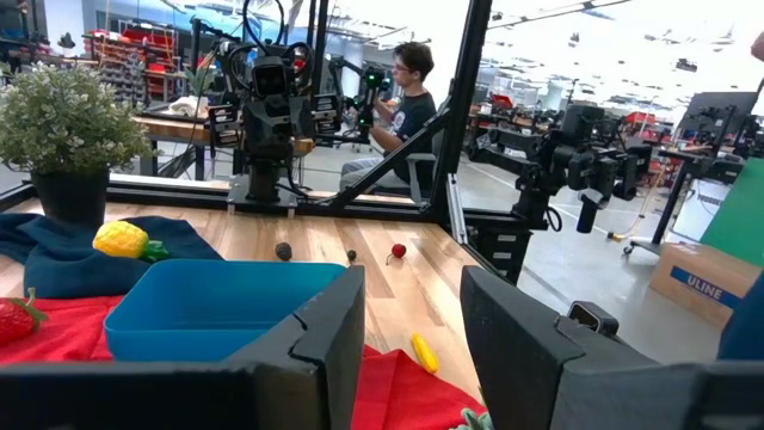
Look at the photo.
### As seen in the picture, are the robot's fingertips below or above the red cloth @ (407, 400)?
The robot's fingertips appear above the red cloth @ (407, 400) in the picture.

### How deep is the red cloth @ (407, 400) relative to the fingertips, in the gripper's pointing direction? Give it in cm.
Approx. 16.1 centimeters.

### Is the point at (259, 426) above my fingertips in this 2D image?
No.

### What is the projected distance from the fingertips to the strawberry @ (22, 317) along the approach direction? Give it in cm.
Approx. 18.4 centimeters.

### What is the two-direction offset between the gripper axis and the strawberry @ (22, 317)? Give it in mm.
Shift 323 millimeters to the left and 137 millimeters down.

